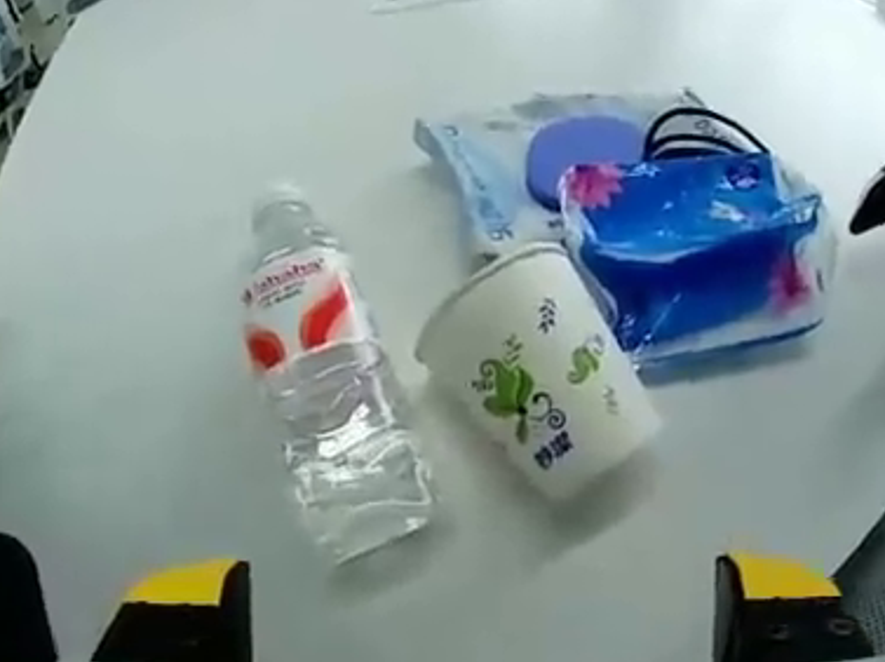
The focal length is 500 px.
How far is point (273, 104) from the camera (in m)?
0.332
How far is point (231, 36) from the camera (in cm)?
40.3
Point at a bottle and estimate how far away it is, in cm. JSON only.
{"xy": [360, 480], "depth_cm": 17.2}
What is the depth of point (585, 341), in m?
0.171
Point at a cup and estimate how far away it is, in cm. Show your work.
Pixel: (522, 346)
Endpoints: (472, 280), (608, 468)
Size in pixels = sqrt((608 - 472)^2 + (468 - 280)^2) = 232 px
Actual size: about 8.1 cm
Depth = focal length * actual size / size in pixels = 500 * 8.1 / 232 = 17.5 cm
